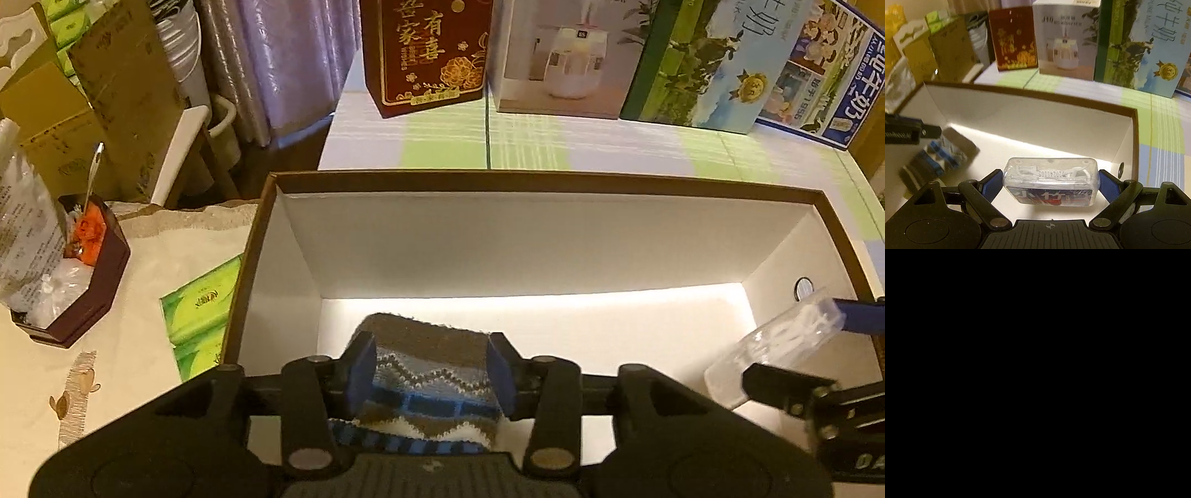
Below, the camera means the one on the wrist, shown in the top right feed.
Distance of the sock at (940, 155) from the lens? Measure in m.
approximately 0.258 metres

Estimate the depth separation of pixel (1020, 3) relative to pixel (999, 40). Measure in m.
approximately 0.740 metres

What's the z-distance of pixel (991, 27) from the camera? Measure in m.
approximately 0.353 metres

